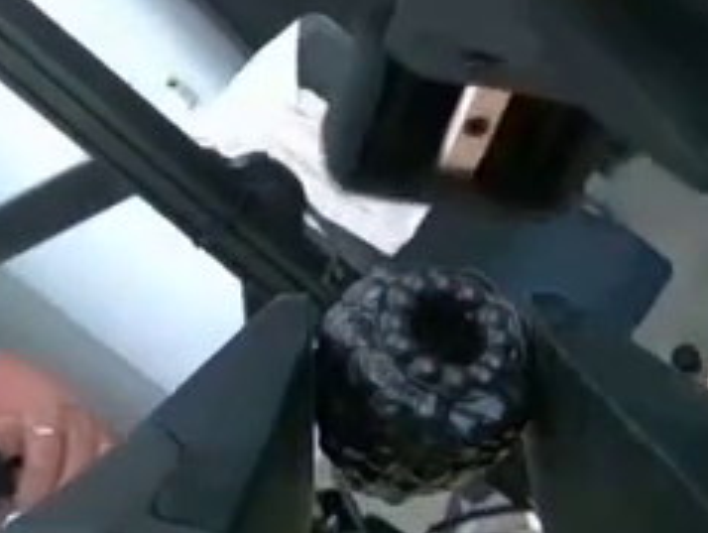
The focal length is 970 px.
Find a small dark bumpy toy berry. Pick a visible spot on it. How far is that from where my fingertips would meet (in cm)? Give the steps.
Where the fingertips would meet: pixel (429, 335), depth ≈ 10.9 cm
Small dark bumpy toy berry: pixel (420, 346), depth ≈ 9.6 cm
Forward = object depth − fingertip depth = 9.6 − 10.9 = -1.3 cm
Right of the fingertips ≈ -0.2 cm
Down from the fingertips ≈ -0.1 cm
Straight-line distance = √(forward² + right² + down²) = √((-1.3)² + (-0.2)² + (-0.1)²) = 1.3 cm
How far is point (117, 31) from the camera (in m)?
3.116
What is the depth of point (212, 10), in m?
3.063
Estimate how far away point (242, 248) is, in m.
0.482
